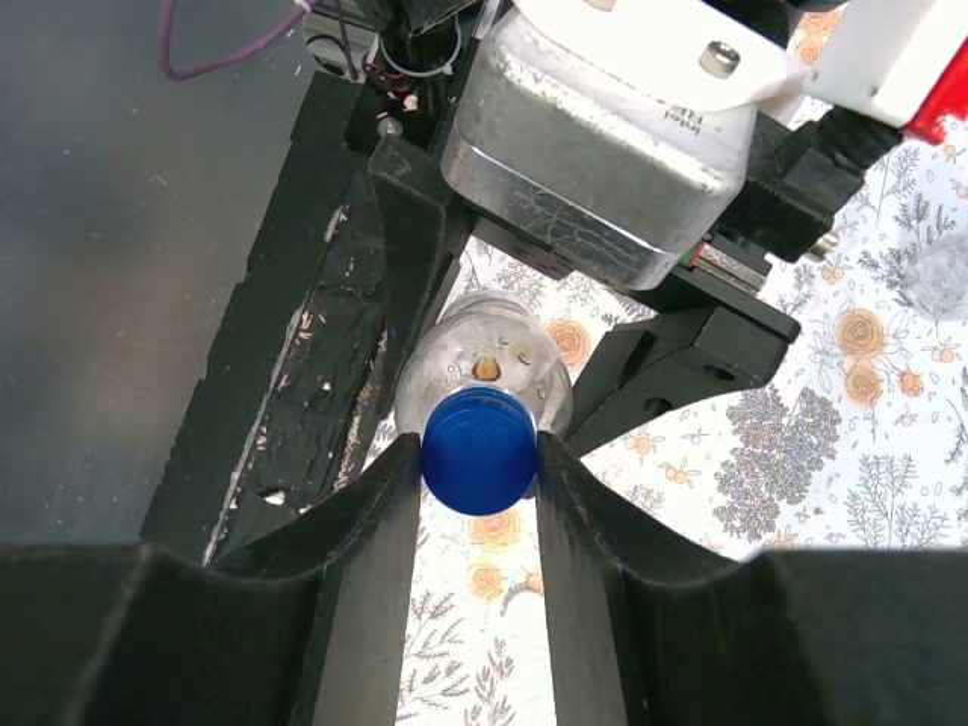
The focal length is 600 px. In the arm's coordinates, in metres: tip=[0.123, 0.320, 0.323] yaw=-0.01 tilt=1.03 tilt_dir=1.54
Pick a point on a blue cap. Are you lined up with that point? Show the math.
Blue cap: at (478, 452)
Spot straight below the gripper: (479, 446)
Error right in the picture ≈ 0.000 m
Error up in the picture ≈ -0.002 m
Picture right, in the arm's axes = (cos(yaw), sin(yaw)) = (cos(-0.01), sin(-0.01)) = (1.000, -0.010)
Picture up, in the arm's axes = (-sin(yaw), cos(yaw)) = (0.010, 1.000)
Move = error right × picture right + error up × picture up = 0.000 × (1.000, -0.010) + (-0.002) × (0.010, 1.000) = (0.000, -0.002) m
Goal = tip + move = (0.123, 0.320) + (0.000, -0.002) = (0.123, 0.318) m
Distance to move = √(0.000² + (-0.002)²) = 0.002 m
Lined up (within 0.02 m)? 0.002 < 0.02, so yes
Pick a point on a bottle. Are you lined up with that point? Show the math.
Bottle: at (465, 397)
Spot straight below the gripper: (479, 446)
Error right in the picture ≈ -0.003 m
Error up in the picture ≈ 0.013 m
Picture right, in the arm's axes = (cos(yaw), sin(yaw)) = (cos(-0.01), sin(-0.01)) = (1.000, -0.010)
Picture up, in the arm's axes = (-sin(yaw), cos(yaw)) = (0.010, 1.000)
Move = error right × picture right + error up × picture up = -0.003 × (1.000, -0.010) + 0.013 × (0.010, 1.000) = (-0.003, 0.013) m
Goal = tip + move = (0.123, 0.320) + (-0.003, 0.013) = (0.120, 0.333) m
Distance to move = √((-0.003)² + 0.013²) = 0.013 m
Lined up (within 0.02 m)? 0.013 < 0.02, so yes
